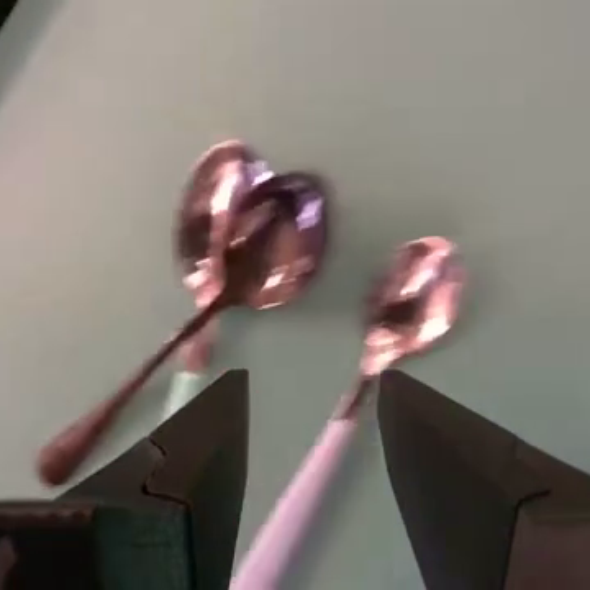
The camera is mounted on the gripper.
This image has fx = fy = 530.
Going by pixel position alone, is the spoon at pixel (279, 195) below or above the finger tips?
above
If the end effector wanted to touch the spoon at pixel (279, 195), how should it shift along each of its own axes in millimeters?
left: 6, up: 25, forward: 98
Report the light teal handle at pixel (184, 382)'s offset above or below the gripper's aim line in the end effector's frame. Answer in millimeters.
down: 50
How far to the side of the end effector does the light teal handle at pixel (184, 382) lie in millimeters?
left: 44
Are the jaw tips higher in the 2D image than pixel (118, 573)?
yes
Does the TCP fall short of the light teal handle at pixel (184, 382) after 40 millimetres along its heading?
yes
